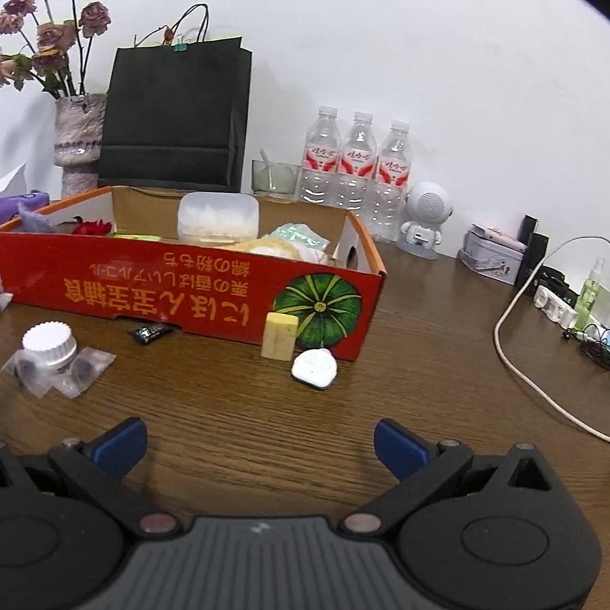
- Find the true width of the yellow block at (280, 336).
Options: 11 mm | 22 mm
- 22 mm
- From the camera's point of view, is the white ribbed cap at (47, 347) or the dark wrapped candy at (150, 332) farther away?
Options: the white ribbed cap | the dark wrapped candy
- the dark wrapped candy
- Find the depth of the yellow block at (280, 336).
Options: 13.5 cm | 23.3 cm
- 23.3 cm
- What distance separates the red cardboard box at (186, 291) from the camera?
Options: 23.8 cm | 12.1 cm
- 23.8 cm
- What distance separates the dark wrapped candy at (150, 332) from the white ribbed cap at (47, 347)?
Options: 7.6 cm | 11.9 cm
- 7.6 cm
